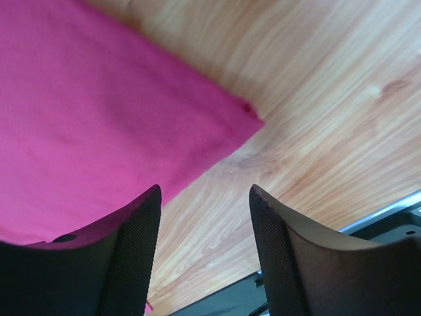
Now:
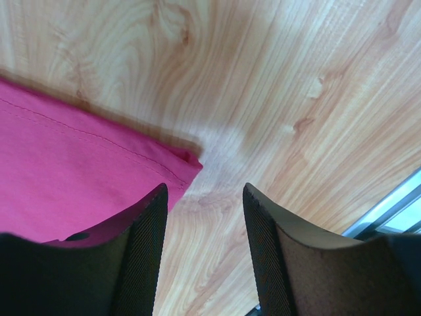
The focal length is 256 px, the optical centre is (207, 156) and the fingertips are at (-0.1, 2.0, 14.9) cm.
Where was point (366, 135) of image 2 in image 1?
out of view
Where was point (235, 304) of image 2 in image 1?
[237, 267]
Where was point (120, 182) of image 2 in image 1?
[157, 130]
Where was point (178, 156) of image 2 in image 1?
[238, 107]
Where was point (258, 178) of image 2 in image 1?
[315, 145]
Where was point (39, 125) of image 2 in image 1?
[70, 44]
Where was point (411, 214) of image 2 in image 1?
out of view
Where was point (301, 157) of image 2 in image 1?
[373, 126]
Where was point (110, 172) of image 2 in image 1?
[148, 117]
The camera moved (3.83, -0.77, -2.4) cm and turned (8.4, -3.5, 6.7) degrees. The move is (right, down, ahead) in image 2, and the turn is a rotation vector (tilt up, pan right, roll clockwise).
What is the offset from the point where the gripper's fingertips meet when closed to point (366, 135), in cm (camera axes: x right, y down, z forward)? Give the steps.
Match in image 1: out of view, so can't triangulate
Estimated depth: about 14.5 cm
Right of the camera: about 9.2 cm
Down from the camera: about -1.2 cm
From the fingertips = (right, down, depth) - fingertips = (9.2, -1.2, 14.5) - (-0.1, 2.0, 14.9) = (9.3, -3.2, -0.4) cm
Would the fingertips close on that exact spot? no
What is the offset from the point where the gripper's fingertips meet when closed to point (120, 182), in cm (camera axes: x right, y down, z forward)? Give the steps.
Match in image 1: (157, 130)
Lens distortion: small
Corrected for the turn = (157, 130) rotated by (-8.4, 3.5, -6.7) degrees = (173, 173)
Disparity in x = 173 - 120 = 53 px
Pixels from centre = 173 - 207 = -34 px
Depth = (focal length * move right - pixels from centre * move ahead) / disparity = (256 * 3.83 - (-34) * (-2.4)) / 53 = (980.48 - 81.6) / 53 = 898.88 / 53 = 17.0 cm
Right of the camera = (x - centre x) * depth / focal length = (120 - 207) * 17.0 / 256 = -5.8 cm
Down from the camera = (y - centre y) * depth / focal length = (182 - 156) * 17.0 / 256 = 1.7 cm
From the fingertips = (right, down, depth) - fingertips = (-5.8, 1.7, 17.0) - (-0.1, 2.0, 14.9) = (-5.7, -0.3, 2.1) cm
Would the fingertips close on that exact spot? no
